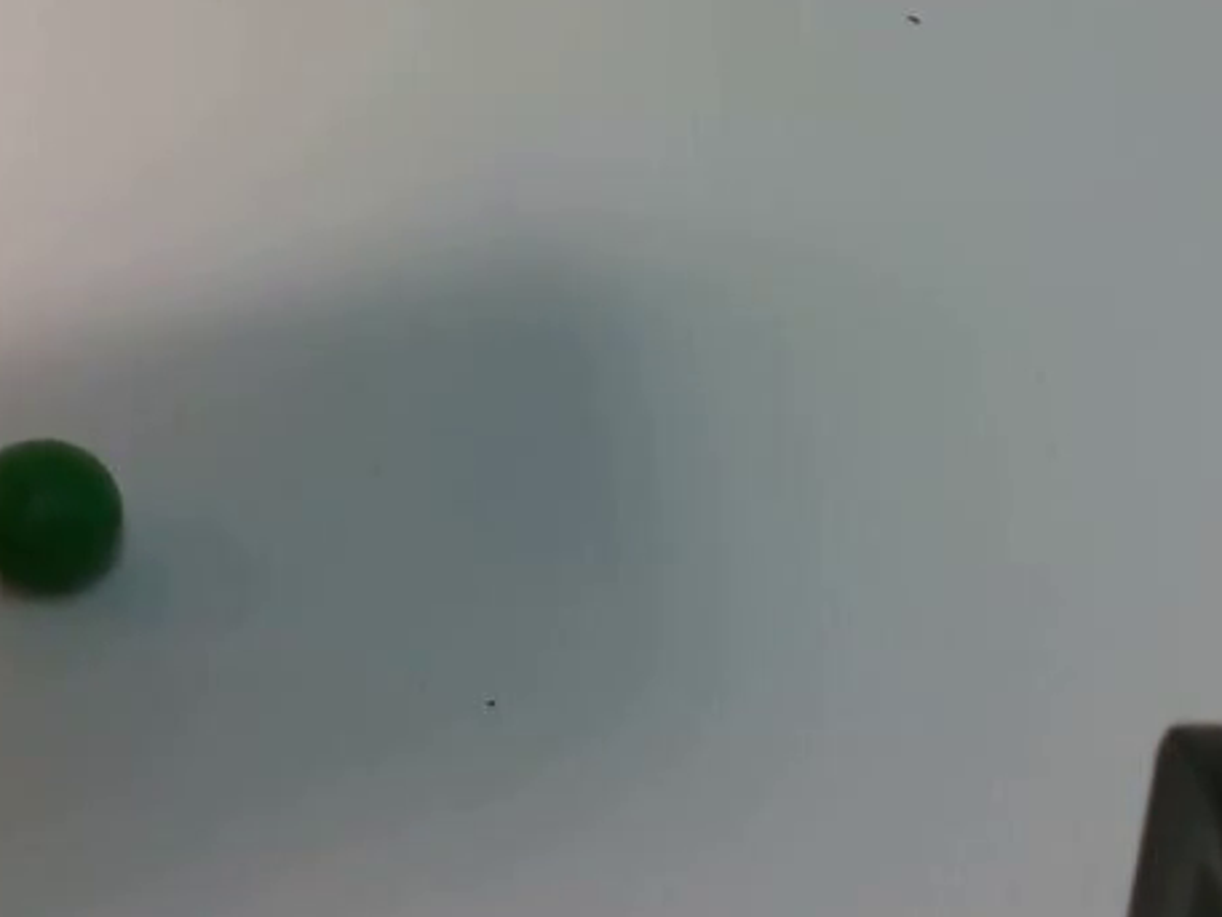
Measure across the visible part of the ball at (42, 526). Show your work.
Real size ≈ 4.5 cm
Edge pixels: (42, 439), (42, 592)
Apparent size = 592 − 439 = 153 px
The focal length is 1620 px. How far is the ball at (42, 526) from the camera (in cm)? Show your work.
Depth = focal length × real size ÷ apparent size = 1620 × 4.5 ÷ 153 = 47.6 cm
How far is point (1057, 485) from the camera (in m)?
0.510
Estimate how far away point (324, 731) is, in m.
0.455
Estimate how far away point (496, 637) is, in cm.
47.5
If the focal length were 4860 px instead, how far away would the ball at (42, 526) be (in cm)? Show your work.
Depth = focal length × real size ÷ apparent size = 4860 × 4.5 ÷ 153 = 142.9 cm
